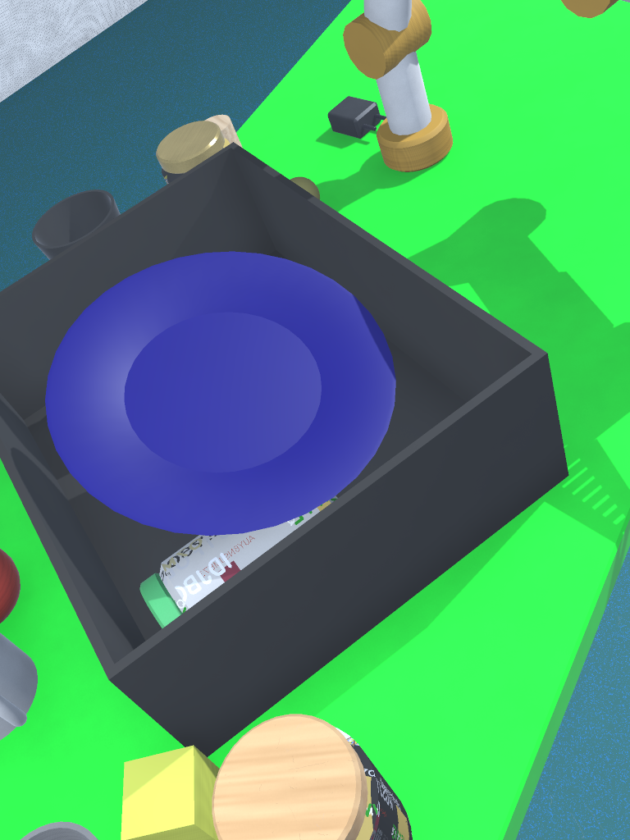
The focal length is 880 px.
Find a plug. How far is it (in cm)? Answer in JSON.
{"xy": [354, 116], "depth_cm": 92.6}
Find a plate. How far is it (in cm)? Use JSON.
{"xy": [220, 393], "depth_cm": 59.2}
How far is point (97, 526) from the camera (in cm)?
69.0
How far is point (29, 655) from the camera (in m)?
0.63
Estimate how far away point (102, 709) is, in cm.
58.4
